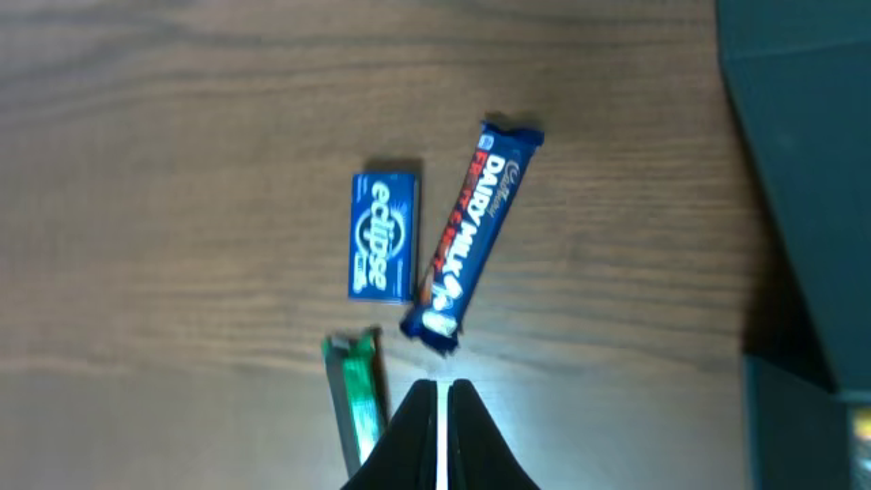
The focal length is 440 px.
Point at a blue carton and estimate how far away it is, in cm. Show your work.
Location: (383, 266)
Edges: (381, 301), (384, 173)
Size in the image = √((384 − 381)² + (301 − 173)²) = 128 px
Actual size ≈ 7.6 cm
Distance = focal length × actual size ÷ size in the image = 440 × 7.6 ÷ 128 = 26.1 cm
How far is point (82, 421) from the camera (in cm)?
33.4
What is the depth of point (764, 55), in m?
0.24
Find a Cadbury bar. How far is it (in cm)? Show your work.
Location: (506, 147)
Edges: (424, 343), (513, 131)
Size in the image = √((513 − 424)² + (343 − 131)²) = 230 px
Actual size ≈ 13.6 cm
Distance = focal length × actual size ÷ size in the image = 440 × 13.6 ÷ 230 = 26.0 cm
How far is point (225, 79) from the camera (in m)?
0.30
